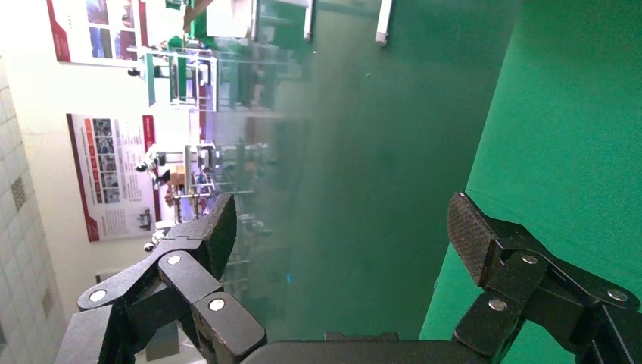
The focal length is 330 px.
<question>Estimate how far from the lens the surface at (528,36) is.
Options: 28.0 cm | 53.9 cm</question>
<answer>28.0 cm</answer>
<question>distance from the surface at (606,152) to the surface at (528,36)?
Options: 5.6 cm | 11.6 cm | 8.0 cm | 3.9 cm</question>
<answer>11.6 cm</answer>
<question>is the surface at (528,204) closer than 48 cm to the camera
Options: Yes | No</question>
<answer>Yes</answer>
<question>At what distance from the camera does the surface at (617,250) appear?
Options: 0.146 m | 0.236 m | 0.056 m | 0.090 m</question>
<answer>0.236 m</answer>
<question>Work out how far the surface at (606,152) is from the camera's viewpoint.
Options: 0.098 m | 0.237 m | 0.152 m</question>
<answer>0.237 m</answer>
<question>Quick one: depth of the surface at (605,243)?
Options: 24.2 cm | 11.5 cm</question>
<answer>24.2 cm</answer>
